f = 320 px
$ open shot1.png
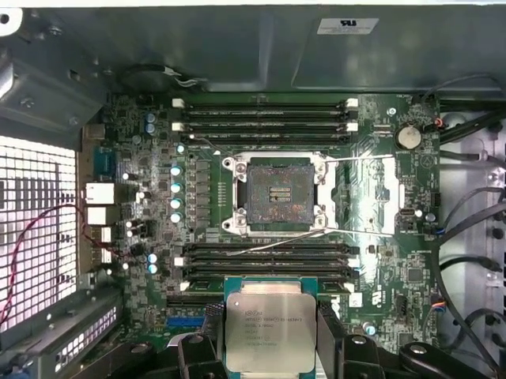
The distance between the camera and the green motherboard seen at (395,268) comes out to 28 cm.
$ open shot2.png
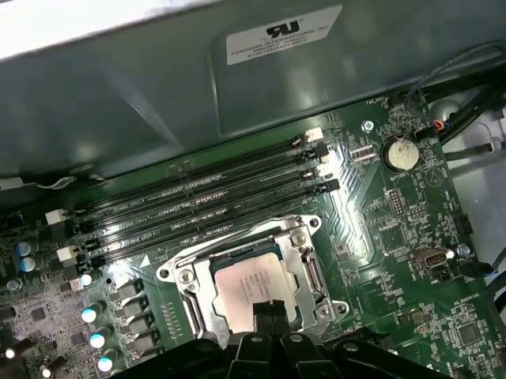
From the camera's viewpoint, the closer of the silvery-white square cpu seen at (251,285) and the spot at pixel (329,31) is the spot at pixel (329,31).
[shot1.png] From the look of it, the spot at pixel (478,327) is 29 cm from the camera.
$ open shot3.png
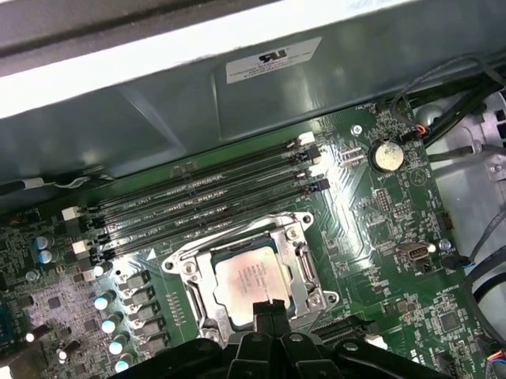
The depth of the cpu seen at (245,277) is 20 cm.
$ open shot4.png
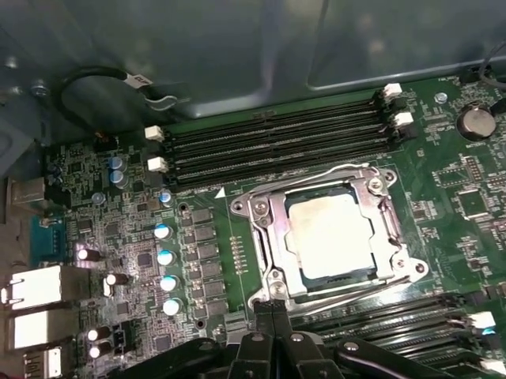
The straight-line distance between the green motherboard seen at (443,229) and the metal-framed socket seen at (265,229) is 10 cm.
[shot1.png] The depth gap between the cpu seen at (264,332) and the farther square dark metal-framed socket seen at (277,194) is 13 cm.
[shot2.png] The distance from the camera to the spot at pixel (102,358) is 17 cm.
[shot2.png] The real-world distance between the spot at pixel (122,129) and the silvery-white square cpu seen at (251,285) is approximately 11 cm.
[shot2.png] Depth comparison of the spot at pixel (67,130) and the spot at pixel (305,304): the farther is the spot at pixel (305,304).
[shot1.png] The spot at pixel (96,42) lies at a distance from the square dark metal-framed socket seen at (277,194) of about 17 cm.
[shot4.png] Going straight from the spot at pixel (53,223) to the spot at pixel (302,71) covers 17 cm.
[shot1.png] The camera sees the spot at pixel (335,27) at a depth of 17 cm.
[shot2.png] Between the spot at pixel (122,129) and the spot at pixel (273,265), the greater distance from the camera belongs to the spot at pixel (273,265).
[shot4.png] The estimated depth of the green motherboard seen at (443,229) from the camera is 18 cm.
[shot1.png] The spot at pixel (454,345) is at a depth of 28 cm.
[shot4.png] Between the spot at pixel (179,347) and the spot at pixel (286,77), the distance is 15 cm.
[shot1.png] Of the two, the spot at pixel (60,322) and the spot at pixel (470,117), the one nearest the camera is the spot at pixel (60,322).
